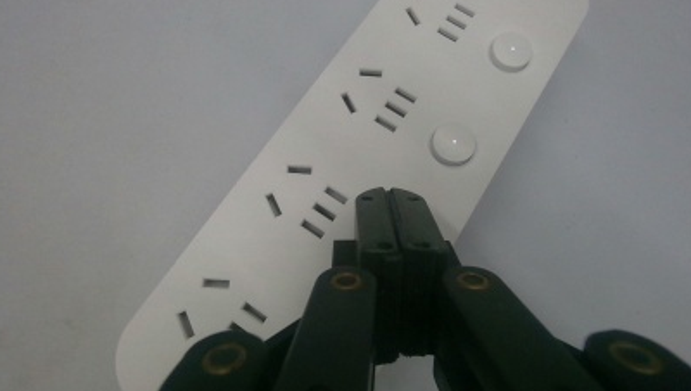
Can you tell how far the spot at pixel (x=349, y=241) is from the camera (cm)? around 9.3cm
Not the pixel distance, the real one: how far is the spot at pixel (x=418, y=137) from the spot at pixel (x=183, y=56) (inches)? around 4.4in
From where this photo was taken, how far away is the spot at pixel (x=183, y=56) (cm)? around 16.4cm
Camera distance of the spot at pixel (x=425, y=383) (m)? around 0.134m
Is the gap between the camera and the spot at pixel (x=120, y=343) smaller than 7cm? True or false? false
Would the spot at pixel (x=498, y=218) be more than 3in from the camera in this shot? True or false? true
